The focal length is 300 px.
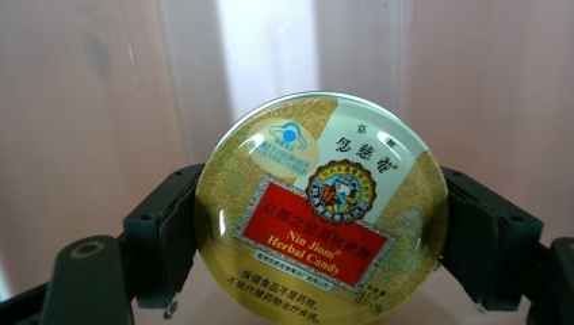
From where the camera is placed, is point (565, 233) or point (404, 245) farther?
point (565, 233)

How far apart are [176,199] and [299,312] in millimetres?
43

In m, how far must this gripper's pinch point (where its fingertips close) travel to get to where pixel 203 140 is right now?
0.101

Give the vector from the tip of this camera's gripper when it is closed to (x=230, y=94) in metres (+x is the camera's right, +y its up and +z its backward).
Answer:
(-0.043, 0.049, -0.070)

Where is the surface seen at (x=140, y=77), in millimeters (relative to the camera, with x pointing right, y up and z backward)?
(-89, 51, -179)

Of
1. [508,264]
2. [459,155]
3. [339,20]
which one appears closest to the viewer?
[508,264]

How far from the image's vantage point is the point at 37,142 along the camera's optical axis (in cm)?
19.0

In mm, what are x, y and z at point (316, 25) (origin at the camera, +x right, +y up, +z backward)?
(17, 81, -173)

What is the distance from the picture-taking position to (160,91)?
18.1 centimetres

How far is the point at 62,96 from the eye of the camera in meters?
0.182

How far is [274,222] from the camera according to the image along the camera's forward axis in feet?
0.228

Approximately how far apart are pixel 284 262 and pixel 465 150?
178mm

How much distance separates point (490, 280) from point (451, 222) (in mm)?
15

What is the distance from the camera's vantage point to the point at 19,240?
8.24 inches

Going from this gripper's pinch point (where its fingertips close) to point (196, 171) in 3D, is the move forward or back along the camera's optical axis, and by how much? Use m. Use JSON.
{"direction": "back", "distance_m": 0.025}

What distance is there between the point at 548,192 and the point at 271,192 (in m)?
0.237

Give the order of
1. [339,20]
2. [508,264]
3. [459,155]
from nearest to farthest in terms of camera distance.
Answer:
[508,264], [339,20], [459,155]

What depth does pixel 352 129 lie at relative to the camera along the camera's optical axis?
0.208 ft

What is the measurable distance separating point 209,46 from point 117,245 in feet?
0.469

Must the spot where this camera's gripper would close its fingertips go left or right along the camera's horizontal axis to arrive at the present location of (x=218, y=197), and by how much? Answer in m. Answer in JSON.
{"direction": "left", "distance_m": 0.025}

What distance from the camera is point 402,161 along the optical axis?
6.5cm

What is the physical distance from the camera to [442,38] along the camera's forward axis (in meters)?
0.178

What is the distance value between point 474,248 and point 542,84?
18.3cm

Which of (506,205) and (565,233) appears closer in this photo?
(506,205)

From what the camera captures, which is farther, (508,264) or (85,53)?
(85,53)

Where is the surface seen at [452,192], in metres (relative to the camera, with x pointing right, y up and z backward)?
(0.042, -0.008, -0.074)

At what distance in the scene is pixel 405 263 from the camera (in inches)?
2.83
